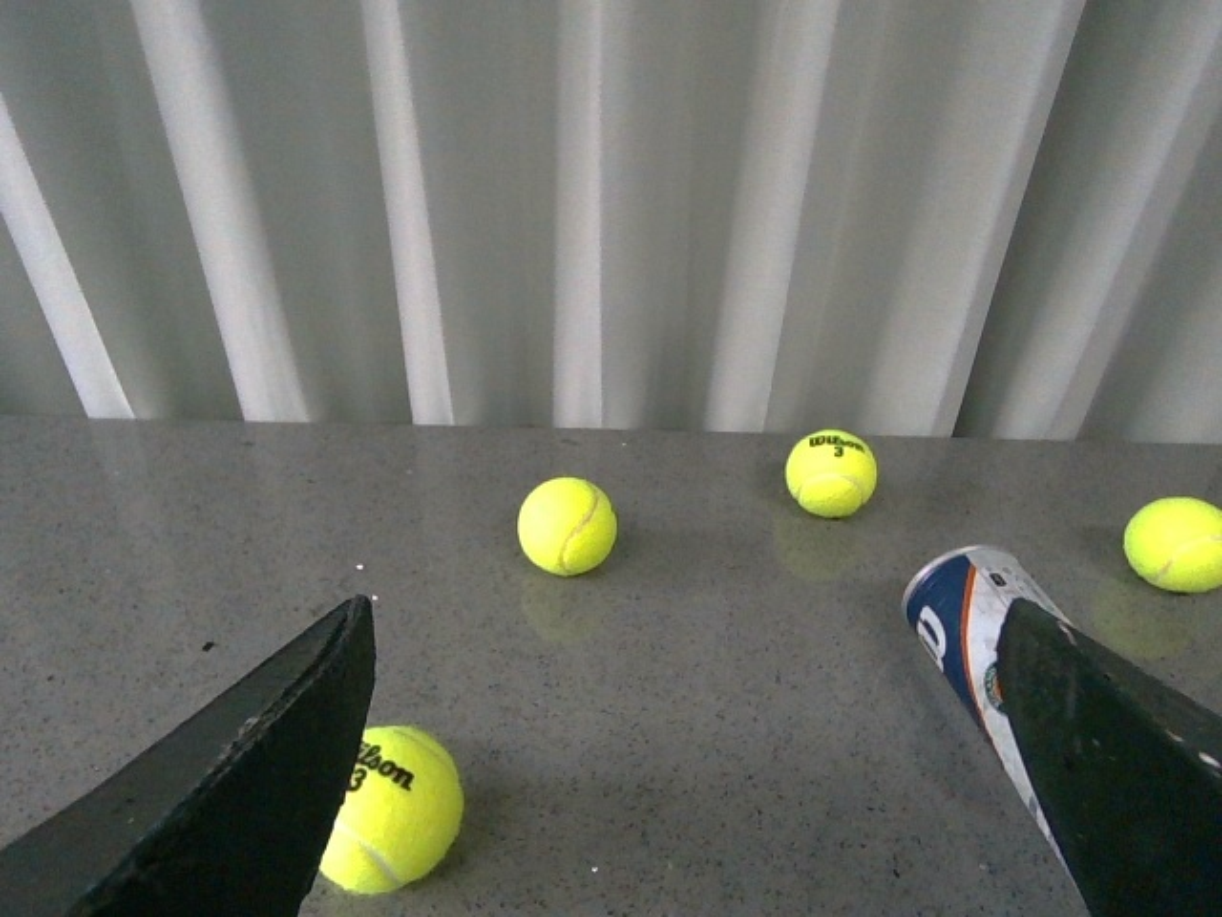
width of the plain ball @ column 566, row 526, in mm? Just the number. 66
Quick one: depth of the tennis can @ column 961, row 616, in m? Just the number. 0.382
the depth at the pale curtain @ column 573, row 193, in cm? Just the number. 60.5
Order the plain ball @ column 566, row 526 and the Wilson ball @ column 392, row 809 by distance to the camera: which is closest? Wilson ball
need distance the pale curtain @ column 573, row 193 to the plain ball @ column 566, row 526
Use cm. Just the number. 27.8
